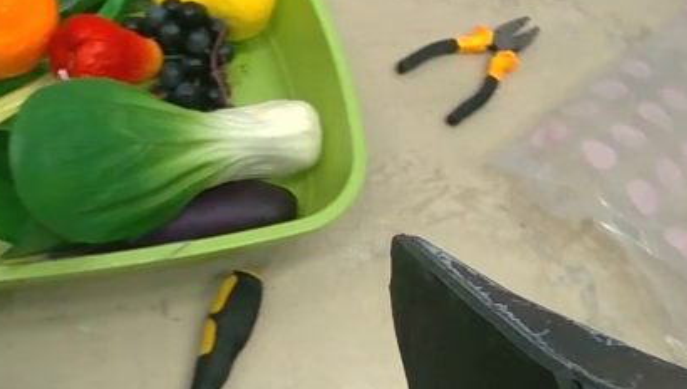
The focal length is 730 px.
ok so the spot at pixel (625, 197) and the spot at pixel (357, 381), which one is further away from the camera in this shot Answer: The spot at pixel (625, 197).
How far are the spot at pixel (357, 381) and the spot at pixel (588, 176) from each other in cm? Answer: About 24.4 centimeters.
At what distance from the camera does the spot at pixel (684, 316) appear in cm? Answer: About 56.1 centimeters.
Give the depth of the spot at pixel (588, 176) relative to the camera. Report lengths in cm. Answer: About 58.7 centimeters.
